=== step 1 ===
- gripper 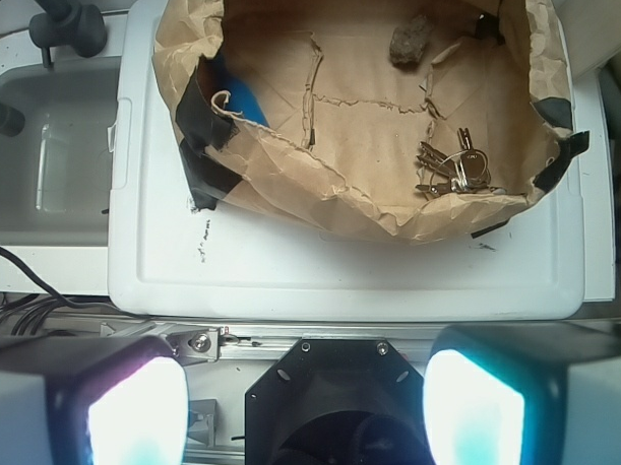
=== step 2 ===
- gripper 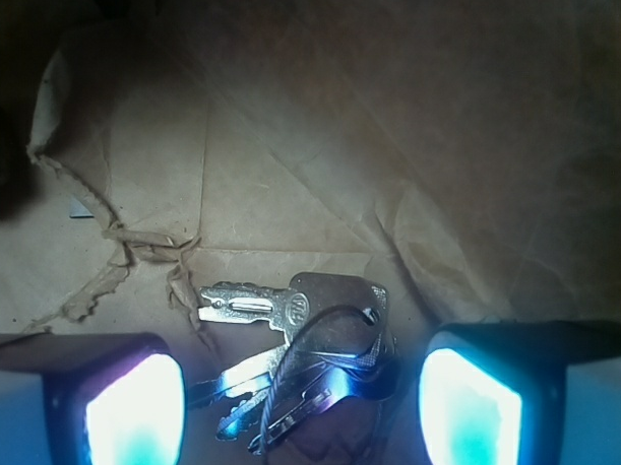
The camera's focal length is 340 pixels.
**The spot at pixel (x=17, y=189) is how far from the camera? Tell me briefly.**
Close to 8.9 centimetres.

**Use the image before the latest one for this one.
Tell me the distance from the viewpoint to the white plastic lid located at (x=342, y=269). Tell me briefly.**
27.9 centimetres.

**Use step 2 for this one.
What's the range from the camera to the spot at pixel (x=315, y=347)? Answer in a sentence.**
The camera is 9.1 centimetres from the spot at pixel (x=315, y=347).

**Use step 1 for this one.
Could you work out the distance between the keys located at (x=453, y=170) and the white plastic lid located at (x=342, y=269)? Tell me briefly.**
12.8 centimetres or so.

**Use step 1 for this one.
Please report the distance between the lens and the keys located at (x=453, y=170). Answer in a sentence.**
Its depth is about 28.8 centimetres.

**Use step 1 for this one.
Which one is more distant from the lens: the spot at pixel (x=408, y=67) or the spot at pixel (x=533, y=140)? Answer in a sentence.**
The spot at pixel (x=408, y=67) sits farther back.

